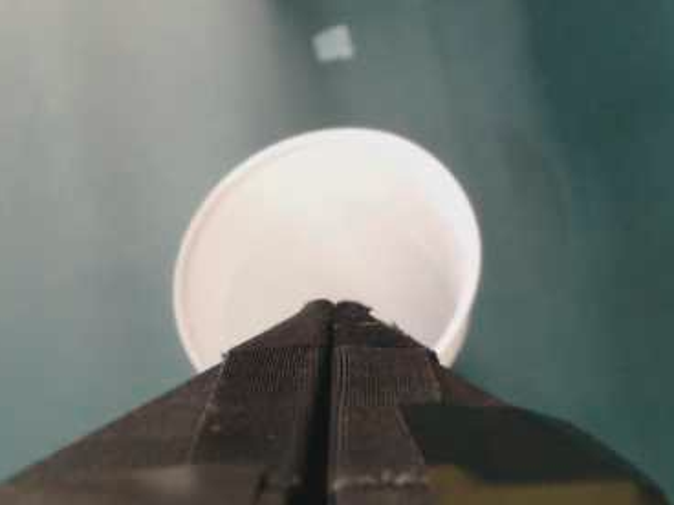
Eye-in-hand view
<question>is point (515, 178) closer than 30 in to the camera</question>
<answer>Yes.</answer>
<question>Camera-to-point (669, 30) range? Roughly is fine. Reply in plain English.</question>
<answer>That's 15 in.</answer>
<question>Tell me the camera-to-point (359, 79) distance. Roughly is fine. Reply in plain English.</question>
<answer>I'd estimate 15 in.</answer>
